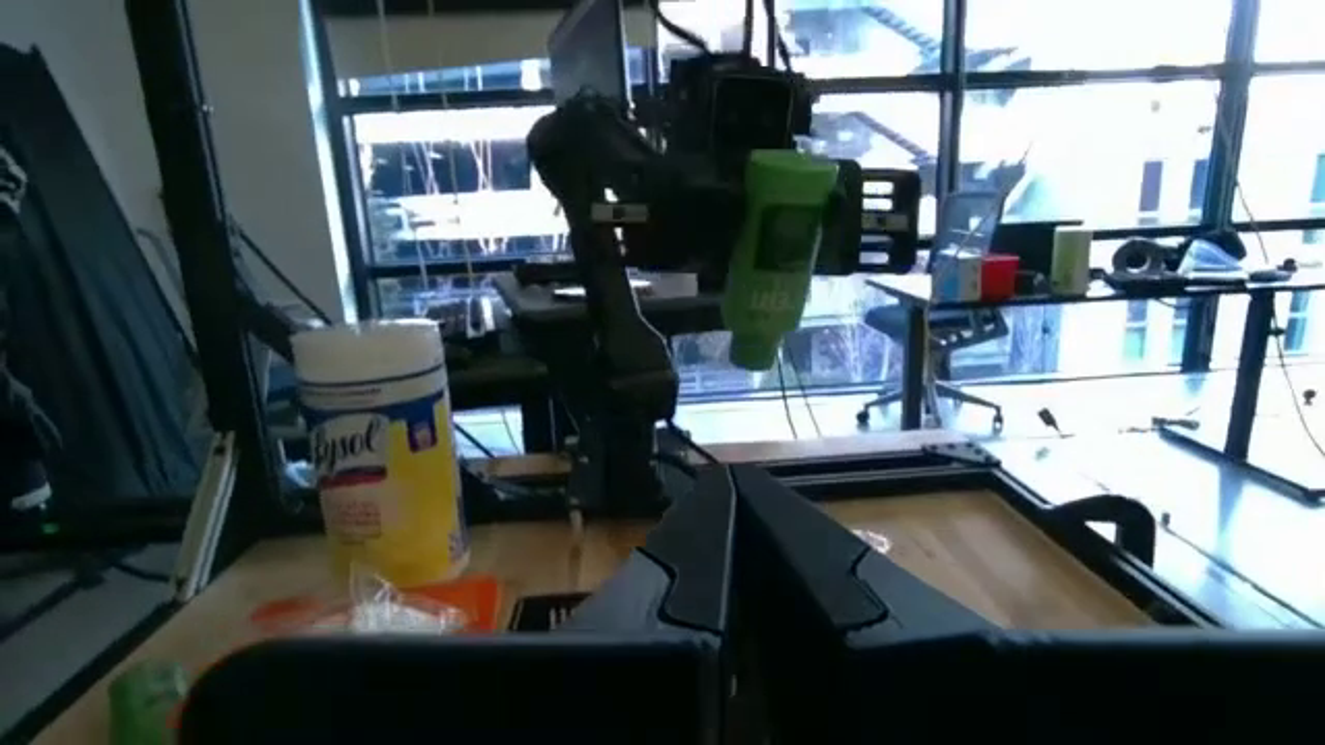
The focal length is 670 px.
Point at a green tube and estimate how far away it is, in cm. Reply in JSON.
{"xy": [789, 176], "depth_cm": 27.4}
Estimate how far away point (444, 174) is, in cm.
333.1
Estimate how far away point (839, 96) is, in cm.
347.8
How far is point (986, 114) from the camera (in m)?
3.441
